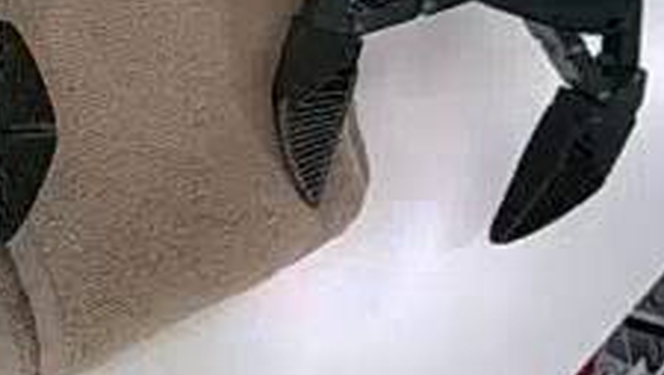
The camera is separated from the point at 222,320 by 0.304 m.
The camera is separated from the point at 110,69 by 0.223 m.
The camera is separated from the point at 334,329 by 0.350 m.
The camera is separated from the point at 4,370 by 0.208 m.
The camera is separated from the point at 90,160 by 0.222 m.
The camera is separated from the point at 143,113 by 0.233 m.
